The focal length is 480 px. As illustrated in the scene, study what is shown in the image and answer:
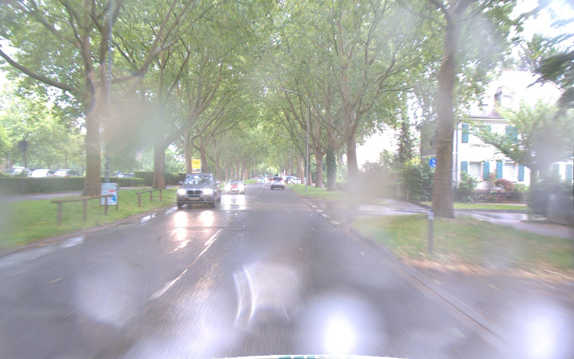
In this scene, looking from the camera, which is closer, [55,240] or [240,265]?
[240,265]

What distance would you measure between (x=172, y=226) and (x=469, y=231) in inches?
330

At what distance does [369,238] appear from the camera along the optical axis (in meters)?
11.5

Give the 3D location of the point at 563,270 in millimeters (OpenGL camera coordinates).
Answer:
(4365, -1434, -7744)

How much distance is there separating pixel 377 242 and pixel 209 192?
14.4 m

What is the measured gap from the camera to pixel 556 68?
15.0 meters

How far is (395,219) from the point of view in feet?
53.9

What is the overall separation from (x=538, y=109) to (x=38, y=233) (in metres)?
27.7

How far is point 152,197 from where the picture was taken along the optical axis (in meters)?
27.2

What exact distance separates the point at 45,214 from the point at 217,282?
36.5ft

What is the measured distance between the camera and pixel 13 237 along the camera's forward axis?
10.7 m

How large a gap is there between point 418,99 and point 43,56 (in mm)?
26111

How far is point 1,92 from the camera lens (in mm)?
65224

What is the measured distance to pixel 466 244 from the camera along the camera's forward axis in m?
9.81

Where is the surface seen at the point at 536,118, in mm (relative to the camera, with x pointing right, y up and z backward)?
(15882, 3568, -31295)

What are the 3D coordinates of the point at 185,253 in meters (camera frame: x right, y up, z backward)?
(-2.06, -1.43, -9.38)

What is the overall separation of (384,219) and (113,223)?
9.09 meters

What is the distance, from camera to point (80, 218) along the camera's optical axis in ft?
51.4

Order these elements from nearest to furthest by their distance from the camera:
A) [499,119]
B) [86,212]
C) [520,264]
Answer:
[520,264], [86,212], [499,119]

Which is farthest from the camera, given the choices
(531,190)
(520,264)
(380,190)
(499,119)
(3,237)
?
(380,190)

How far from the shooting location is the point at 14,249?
9803mm

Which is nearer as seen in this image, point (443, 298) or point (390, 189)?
point (443, 298)

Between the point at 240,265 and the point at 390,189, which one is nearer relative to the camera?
the point at 240,265
